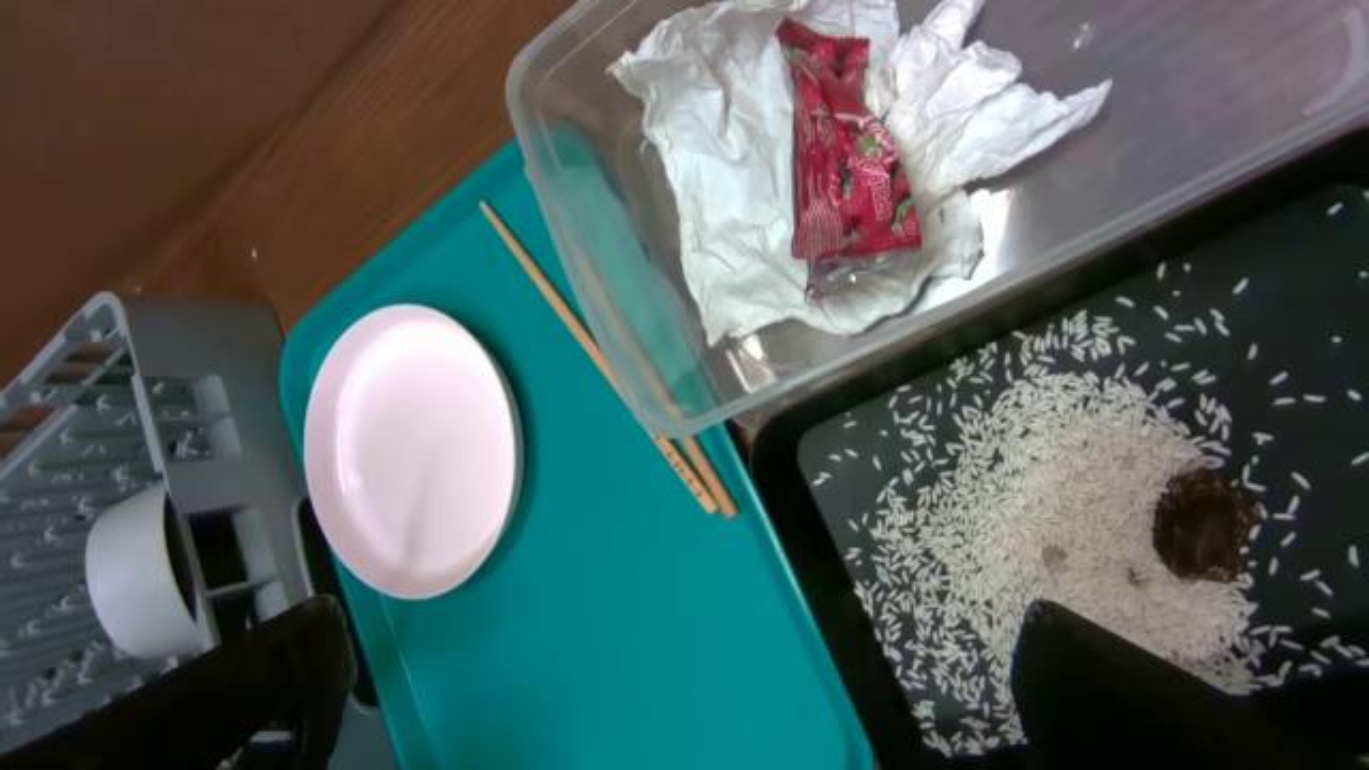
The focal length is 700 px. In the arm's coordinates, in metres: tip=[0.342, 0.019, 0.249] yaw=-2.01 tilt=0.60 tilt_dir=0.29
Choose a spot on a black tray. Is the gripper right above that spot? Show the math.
Black tray: pixel (1271, 214)
Going straight down, the gripper lands at: (905, 462)
Gap right in the picture ≈ 0.136 m
Gap up in the picture ≈ 0.103 m
Picture right, in the arm's axes = (cos(yaw), sin(yaw)) = (cos(-2.01), sin(-2.01)) = (-0.425, -0.905)
Picture up, in the arm's axes = (-sin(yaw), cos(yaw)) = (0.905, -0.425)
Move = gap right × picture right + gap up × picture up = 0.136 × (-0.425, -0.905) + 0.103 × (0.905, -0.425) = (0.035, -0.167) m
New position = tip + move = (0.342, 0.019) + (0.035, -0.167) = (0.377, -0.148) m
Distance to move = √(0.035² + (-0.167)²) = 0.171 m
Lined up (within 0.02 m)? 0.171 ≥ 0.02, so no
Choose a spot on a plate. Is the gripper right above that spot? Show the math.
Plate: pixel (411, 418)
Going straight down, the gripper lands at: (905, 462)
Gap right in the picture ≈ -0.316 m
Gap up in the picture ≈ 0.013 m
Picture right, in the arm's axes = (cos(yaw), sin(yaw)) = (cos(-2.01), sin(-2.01)) = (-0.425, -0.905)
Picture up, in the arm's axes = (-sin(yaw), cos(yaw)) = (0.905, -0.425)
Move = gap right × picture right + gap up × picture up = -0.316 × (-0.425, -0.905) + 0.013 × (0.905, -0.425) = (0.146, 0.280) m
New position = tip + move = (0.342, 0.019) + (0.146, 0.280) = (0.488, 0.299) m
Distance to move = √(0.146² + 0.280²) = 0.316 m
Lined up (within 0.02 m)? 0.316 ≥ 0.02, so no
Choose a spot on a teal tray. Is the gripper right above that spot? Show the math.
Teal tray: pixel (621, 651)
Going straight down, the gripper lands at: (905, 462)
Gap right in the picture ≈ -0.152 m
Gap up in the picture ≈ -0.114 m
Picture right, in the arm's axes = (cos(yaw), sin(yaw)) = (cos(-2.01), sin(-2.01)) = (-0.425, -0.905)
Picture up, in the arm's axes = (-sin(yaw), cos(yaw)) = (0.905, -0.425)
Move = gap right × picture right + gap up × picture up = -0.152 × (-0.425, -0.905) + (-0.114) × (0.905, -0.425) = (-0.039, 0.186) m
New position = tip + move = (0.342, 0.019) + (-0.039, 0.186) = (0.303, 0.205) m
Distance to move = √((-0.039)² + 0.186²) = 0.190 m
Lined up (within 0.02 m)? 0.190 ≥ 0.02, so no
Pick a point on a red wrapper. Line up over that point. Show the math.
Red wrapper: pixel (858, 217)
Going straight down, the gripper lands at: (905, 462)
Gap right in the picture ≈ -0.013 m
Gap up in the picture ≈ 0.105 m
Picture right, in the arm's axes = (cos(yaw), sin(yaw)) = (cos(-2.01), sin(-2.01)) = (-0.425, -0.905)
Picture up, in the arm's axes = (-sin(yaw), cos(yaw)) = (0.905, -0.425)
Move = gap right × picture right + gap up × picture up = -0.013 × (-0.425, -0.905) + 0.105 × (0.905, -0.425) = (0.101, -0.033) m
New position = tip + move = (0.342, 0.019) + (0.101, -0.033) = (0.443, -0.014) m
Distance to move = √(0.101² + (-0.033)²) = 0.106 m
Lined up to begin with (within 0.02 m)? 0.106 ≥ 0.02, so no
